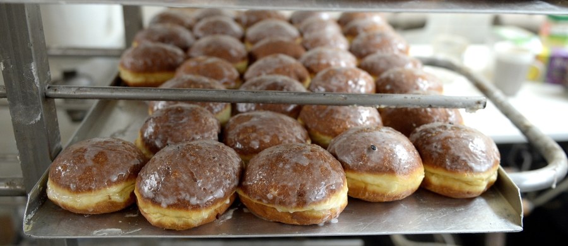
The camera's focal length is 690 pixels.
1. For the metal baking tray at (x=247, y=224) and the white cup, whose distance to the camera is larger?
white cup
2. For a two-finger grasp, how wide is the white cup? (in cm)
8.2
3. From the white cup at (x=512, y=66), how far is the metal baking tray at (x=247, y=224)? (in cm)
76.8
